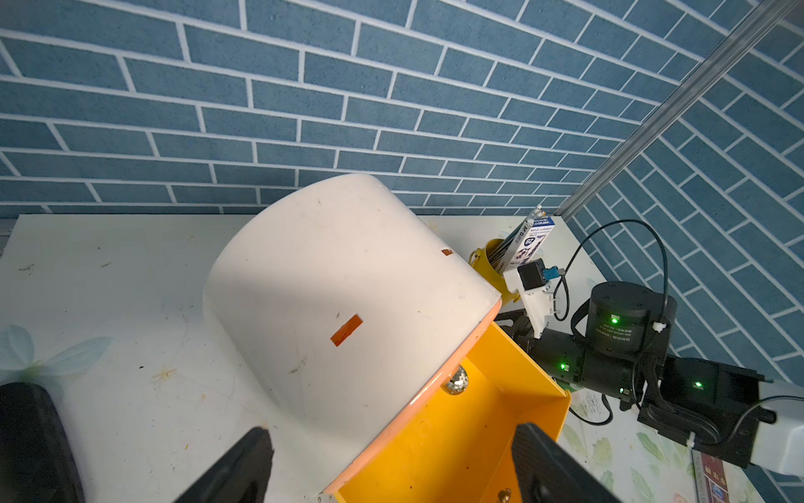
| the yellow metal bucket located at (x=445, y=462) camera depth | 30.5 cm |
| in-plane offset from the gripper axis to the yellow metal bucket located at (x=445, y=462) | right by 5.7 cm; down by 22.4 cm |
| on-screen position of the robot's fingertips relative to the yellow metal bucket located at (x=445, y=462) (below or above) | above |
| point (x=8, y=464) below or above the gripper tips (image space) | below |
